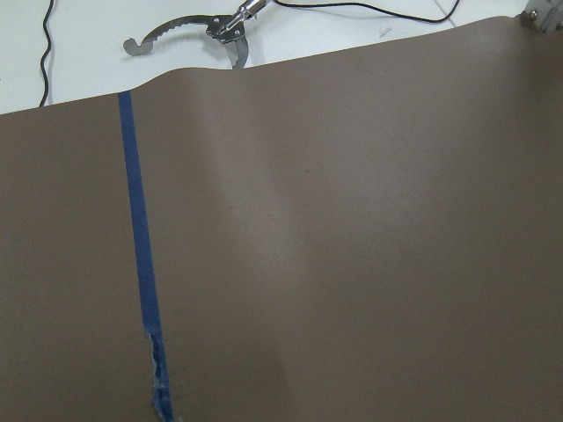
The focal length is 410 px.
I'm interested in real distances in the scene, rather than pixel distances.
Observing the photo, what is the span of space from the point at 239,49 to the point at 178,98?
20.3 centimetres

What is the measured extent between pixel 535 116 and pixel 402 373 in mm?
233

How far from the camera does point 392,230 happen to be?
0.27 meters

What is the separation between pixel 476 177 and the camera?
0.29 m

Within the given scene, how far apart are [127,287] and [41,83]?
1.193 feet

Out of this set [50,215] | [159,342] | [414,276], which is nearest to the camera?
[159,342]

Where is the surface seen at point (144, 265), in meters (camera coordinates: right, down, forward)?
(-0.087, 0.033, 0.258)

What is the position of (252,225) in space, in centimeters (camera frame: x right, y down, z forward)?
(-1.9, 0.8, 27.2)

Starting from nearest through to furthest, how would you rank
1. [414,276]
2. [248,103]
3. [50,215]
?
1. [414,276]
2. [50,215]
3. [248,103]

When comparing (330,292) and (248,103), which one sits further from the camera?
(248,103)

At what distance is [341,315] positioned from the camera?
24.3 centimetres

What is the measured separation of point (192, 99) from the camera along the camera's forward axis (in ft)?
1.07

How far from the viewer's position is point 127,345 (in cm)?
23.4

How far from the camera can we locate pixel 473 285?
9.92 inches

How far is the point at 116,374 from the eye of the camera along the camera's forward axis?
22.7cm

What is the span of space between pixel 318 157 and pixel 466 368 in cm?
16.6

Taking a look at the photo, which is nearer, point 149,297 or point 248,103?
point 149,297

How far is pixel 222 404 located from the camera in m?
0.22

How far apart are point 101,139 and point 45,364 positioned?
162 millimetres

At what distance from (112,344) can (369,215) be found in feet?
0.58

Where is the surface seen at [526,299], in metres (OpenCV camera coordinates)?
(0.148, 0.052, 0.247)

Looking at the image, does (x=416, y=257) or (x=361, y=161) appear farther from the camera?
(x=361, y=161)

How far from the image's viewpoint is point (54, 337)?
23.7 centimetres
